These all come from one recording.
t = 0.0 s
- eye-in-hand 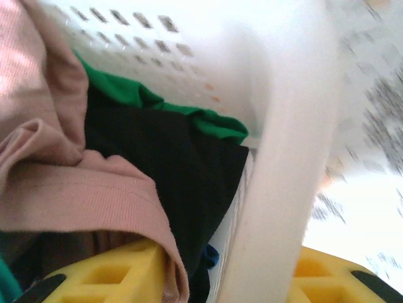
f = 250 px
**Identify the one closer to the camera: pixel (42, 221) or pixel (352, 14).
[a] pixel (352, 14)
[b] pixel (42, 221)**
[b]

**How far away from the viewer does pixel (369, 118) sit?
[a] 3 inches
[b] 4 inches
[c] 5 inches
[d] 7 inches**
[c]

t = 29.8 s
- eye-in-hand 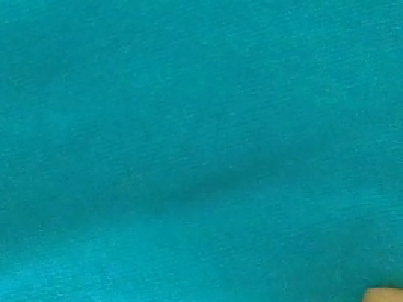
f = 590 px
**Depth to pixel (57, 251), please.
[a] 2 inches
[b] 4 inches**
[b]

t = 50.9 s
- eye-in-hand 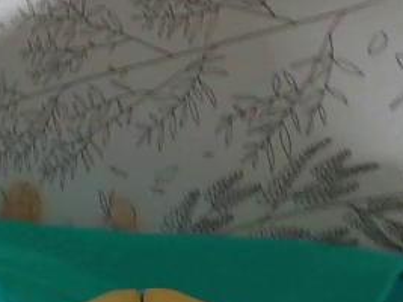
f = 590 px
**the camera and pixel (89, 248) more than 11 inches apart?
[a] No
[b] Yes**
[a]

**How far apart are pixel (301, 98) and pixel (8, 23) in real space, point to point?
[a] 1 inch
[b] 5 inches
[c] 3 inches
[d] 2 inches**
[b]

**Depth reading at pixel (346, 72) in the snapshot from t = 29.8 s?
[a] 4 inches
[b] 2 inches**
[a]

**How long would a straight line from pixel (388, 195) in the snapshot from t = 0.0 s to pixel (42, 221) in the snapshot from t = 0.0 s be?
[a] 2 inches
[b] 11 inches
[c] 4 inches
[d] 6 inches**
[d]

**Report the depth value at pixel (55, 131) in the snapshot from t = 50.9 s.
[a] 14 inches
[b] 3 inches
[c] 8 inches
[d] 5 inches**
[c]

